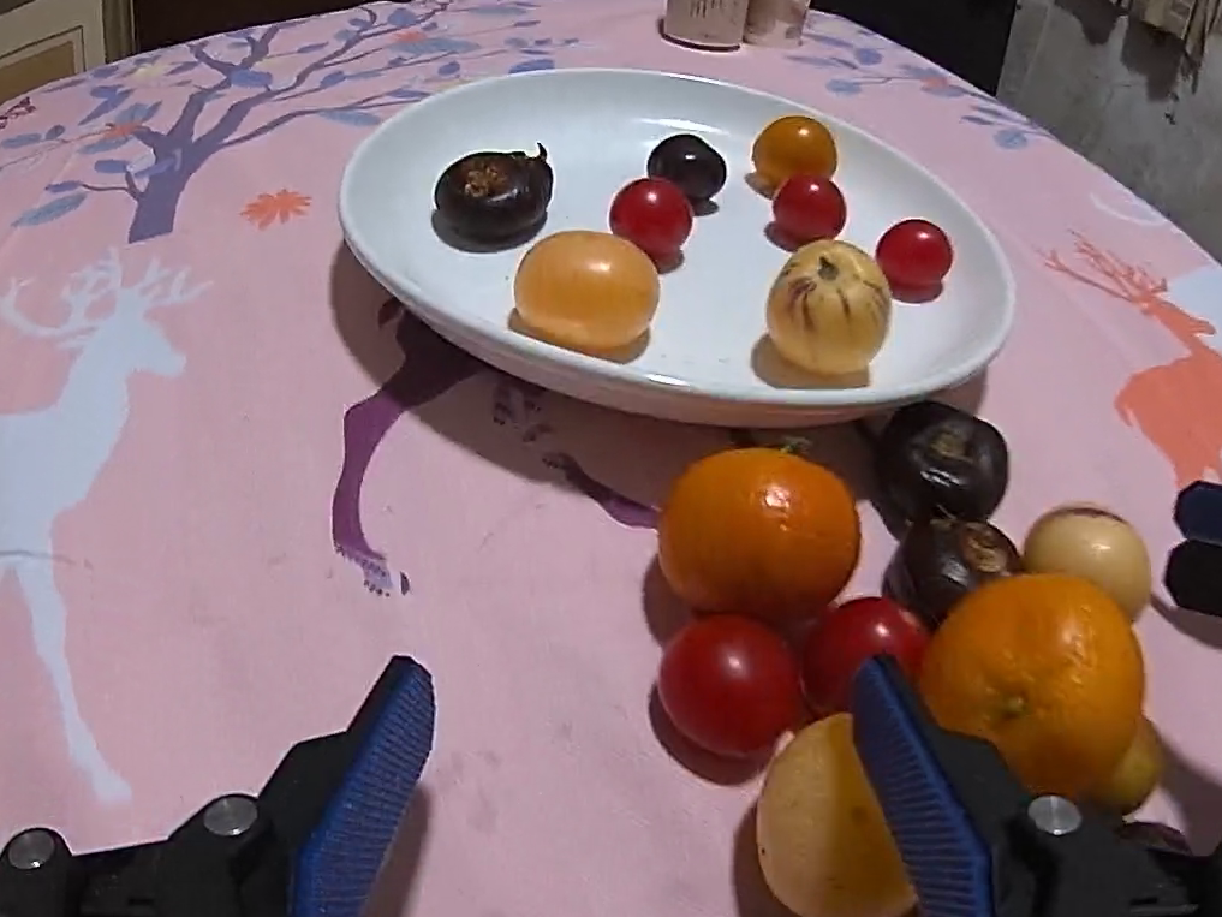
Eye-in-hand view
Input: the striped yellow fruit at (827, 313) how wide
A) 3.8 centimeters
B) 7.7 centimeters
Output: A) 3.8 centimeters
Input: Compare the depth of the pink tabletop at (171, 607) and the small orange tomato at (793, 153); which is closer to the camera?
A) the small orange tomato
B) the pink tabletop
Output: B) the pink tabletop
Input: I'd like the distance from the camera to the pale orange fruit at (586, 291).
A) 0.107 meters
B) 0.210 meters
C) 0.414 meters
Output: B) 0.210 meters
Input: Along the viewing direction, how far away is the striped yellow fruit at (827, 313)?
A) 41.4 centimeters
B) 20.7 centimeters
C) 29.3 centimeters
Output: B) 20.7 centimeters
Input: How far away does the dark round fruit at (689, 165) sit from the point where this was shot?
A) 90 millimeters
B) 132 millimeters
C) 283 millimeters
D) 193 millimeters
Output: C) 283 millimeters
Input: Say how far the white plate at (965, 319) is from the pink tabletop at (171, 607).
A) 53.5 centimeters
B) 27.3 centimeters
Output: B) 27.3 centimeters
